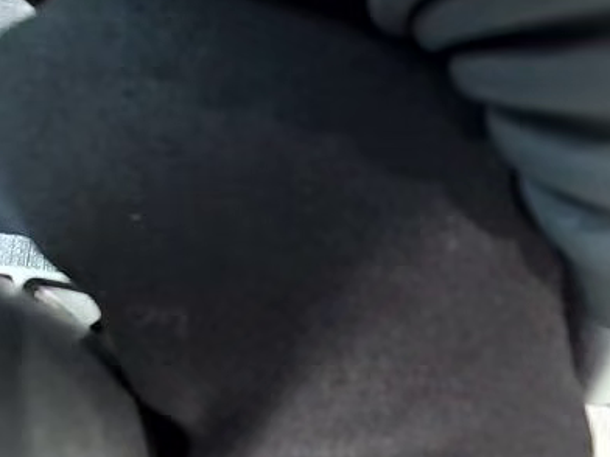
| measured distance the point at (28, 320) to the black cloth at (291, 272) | 5.8 cm |
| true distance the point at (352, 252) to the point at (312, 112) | 2.4 cm |
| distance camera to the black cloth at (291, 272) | 7.9 cm |
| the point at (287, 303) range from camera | 7.9 cm |
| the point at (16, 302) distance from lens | 10.1 cm |
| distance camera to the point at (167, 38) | 7.9 cm |
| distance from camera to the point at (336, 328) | 7.7 cm |
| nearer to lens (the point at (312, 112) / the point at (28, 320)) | the point at (312, 112) |
